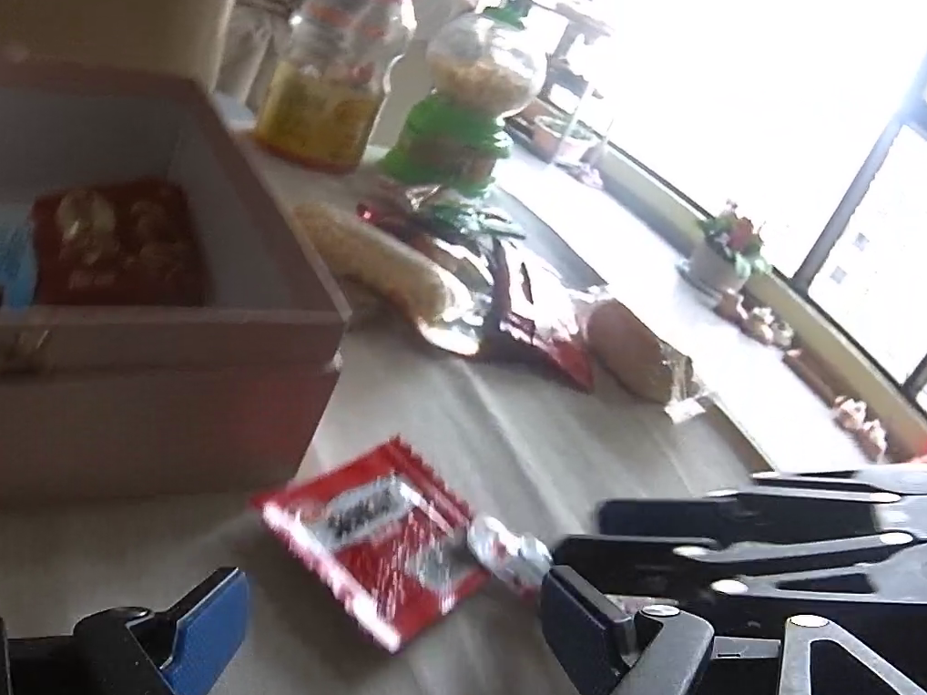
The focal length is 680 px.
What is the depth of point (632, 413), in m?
0.348
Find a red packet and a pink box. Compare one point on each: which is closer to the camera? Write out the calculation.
Red packet: at (381, 529), depth: about 21.3 cm
Pink box: at (72, 431), depth: about 16.1 cm
Compare the depths: 16.1 < 21.3
Closer: pink box
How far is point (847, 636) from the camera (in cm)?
8.2
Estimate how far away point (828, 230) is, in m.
2.312
